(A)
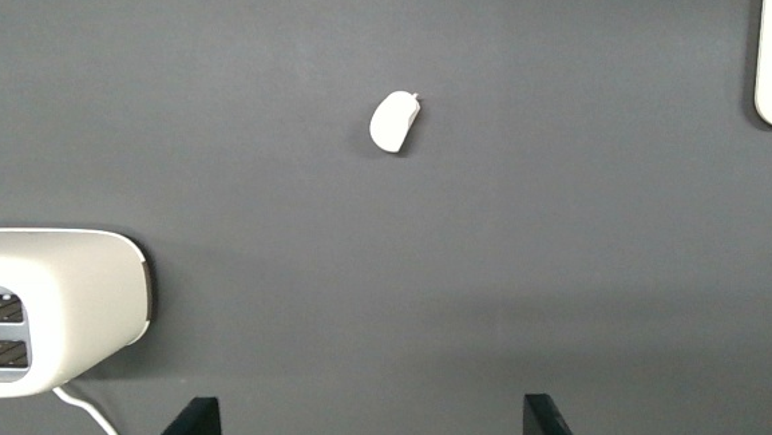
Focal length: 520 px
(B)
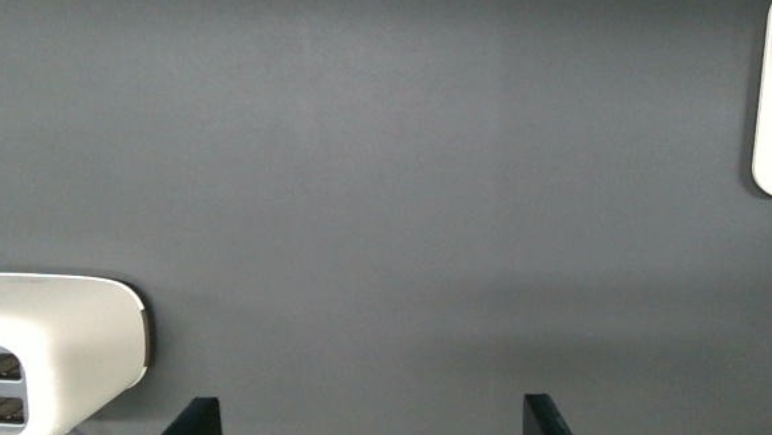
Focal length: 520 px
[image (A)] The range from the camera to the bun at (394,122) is 54 cm.
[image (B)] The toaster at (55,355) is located 42 cm from the end effector's fingertips.
